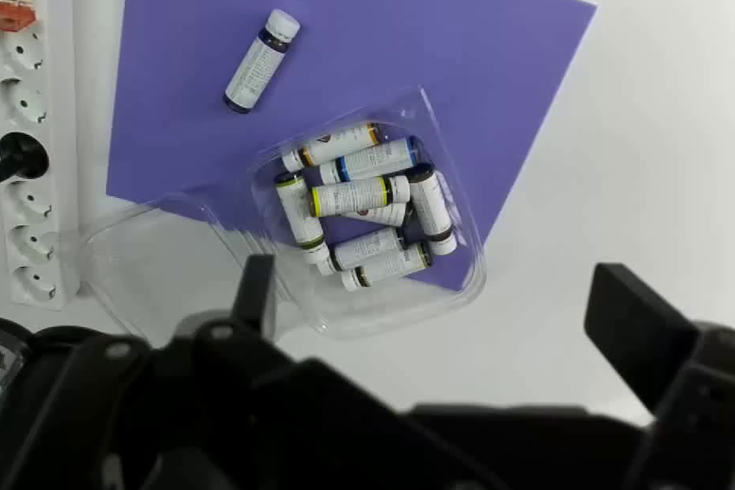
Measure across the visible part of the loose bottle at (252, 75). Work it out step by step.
Real span ≈ 8.2 cm
Endpoints: (233, 109), (288, 14)
Span in the image = √((288 - 233)² + (109 - 14)²) = 110 px
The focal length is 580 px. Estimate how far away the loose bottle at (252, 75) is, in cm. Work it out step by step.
Depth = focal length · real span / span in the image = 580 · 8.2 / 110 = 43.2 cm
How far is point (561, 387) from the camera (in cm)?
58.9
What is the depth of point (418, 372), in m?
0.592
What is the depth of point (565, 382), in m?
0.585
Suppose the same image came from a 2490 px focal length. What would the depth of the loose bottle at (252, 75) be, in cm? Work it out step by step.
Depth = focal length · real span / span in the image = 2490 · 8.2 / 110 = 185.6 cm
